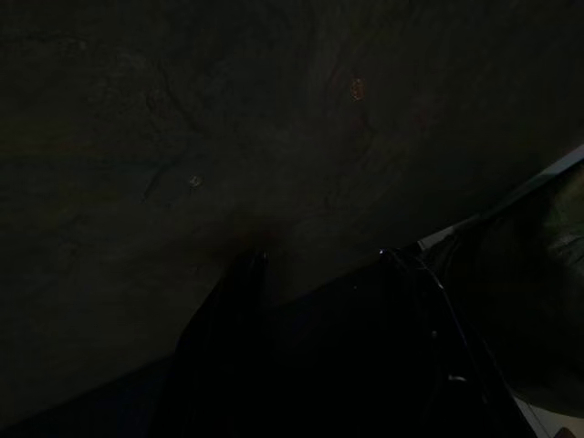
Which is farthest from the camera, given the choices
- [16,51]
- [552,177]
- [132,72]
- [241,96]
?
[552,177]

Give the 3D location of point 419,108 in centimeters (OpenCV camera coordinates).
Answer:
(8.8, -7.8, 26.0)

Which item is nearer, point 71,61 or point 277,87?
point 71,61

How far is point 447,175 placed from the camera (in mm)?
463

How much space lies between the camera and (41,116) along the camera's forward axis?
0.14 m

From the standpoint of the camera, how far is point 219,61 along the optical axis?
15.0cm

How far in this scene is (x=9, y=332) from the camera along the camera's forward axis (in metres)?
0.28

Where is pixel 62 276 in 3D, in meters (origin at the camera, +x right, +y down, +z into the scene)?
(-0.153, 0.038, 0.243)

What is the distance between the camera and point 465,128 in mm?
338

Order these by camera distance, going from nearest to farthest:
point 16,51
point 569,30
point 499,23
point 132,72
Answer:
point 16,51 → point 132,72 → point 499,23 → point 569,30

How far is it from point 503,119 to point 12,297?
434mm

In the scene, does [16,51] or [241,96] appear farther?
[241,96]

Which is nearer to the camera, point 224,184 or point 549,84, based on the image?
point 224,184

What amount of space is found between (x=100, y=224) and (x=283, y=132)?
0.12 m

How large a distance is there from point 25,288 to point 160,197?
11.3cm

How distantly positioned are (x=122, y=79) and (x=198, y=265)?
220 millimetres

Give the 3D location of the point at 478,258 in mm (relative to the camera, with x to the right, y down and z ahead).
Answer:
(407, 89, 815)

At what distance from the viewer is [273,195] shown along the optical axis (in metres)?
0.28

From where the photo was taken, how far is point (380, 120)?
25.2 centimetres

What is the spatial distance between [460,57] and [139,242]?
0.779 ft

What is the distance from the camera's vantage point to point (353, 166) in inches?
11.83

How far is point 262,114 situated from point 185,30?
64 mm

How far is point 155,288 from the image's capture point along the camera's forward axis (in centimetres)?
34.1
